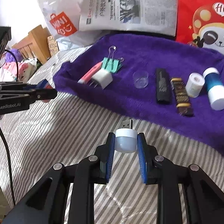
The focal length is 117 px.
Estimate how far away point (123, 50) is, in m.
0.28
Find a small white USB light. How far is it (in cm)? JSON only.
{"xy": [125, 140], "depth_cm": 10.8}
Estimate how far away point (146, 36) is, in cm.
25.9
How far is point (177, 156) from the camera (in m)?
0.14
